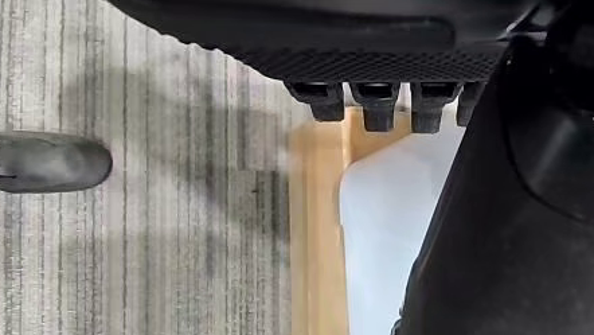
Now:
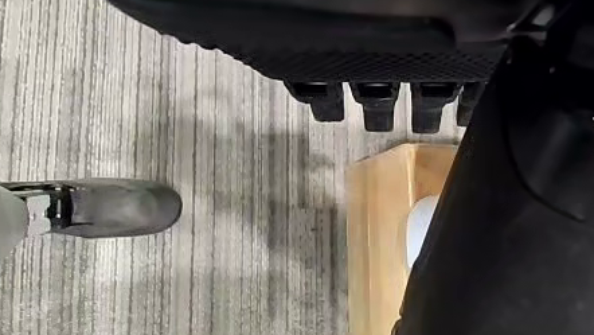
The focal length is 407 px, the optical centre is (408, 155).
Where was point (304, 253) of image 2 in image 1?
[244, 214]
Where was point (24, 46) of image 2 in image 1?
out of view
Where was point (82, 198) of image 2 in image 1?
[3, 150]
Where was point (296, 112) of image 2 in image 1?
[235, 71]
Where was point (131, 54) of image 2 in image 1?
[53, 1]
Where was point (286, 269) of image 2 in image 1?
[226, 230]
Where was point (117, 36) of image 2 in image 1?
out of view
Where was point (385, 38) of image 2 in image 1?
on the gripper
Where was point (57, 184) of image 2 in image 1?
out of view
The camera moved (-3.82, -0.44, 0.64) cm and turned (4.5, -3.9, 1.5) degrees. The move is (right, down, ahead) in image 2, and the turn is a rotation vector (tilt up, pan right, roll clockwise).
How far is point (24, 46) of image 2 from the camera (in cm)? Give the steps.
Match in image 1: out of view, so can't triangulate
Depth ≈ 45.2 cm
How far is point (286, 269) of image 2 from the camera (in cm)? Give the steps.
Match in image 1: (226, 230)
Lens distortion: small
Without the rotation = (226, 230) rotated by (-4.5, 3.9, -1.5) degrees = (258, 265)
Parallax in x = 258 - 286 = -28 px
Pixels from centre = 258 - 408 = -150 px
Depth = (focal length × move right - pixels from centre × move ahead) / parallax = (407 × (-3.82) - (-150) × 0.64) / (-28) = (-1554.74 - (-96)) / (-28) = -1458.74 / (-28) = 52.1 cm
